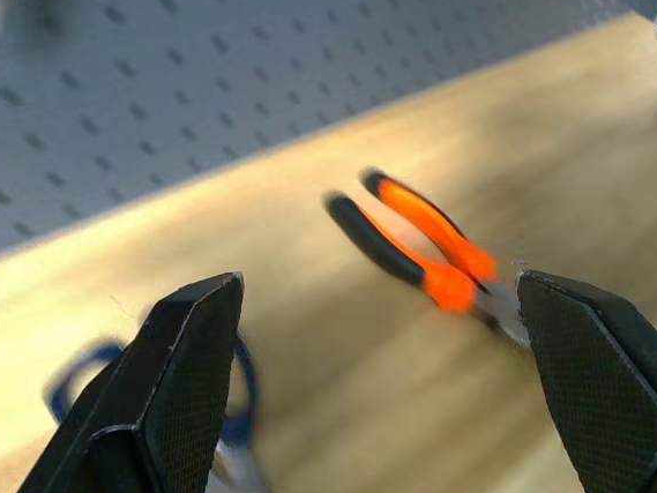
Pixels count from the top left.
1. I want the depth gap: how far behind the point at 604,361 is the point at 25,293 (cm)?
16.5 cm
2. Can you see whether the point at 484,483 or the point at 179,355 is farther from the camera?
the point at 484,483
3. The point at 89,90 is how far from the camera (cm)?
23.5 cm
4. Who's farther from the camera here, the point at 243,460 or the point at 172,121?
the point at 172,121
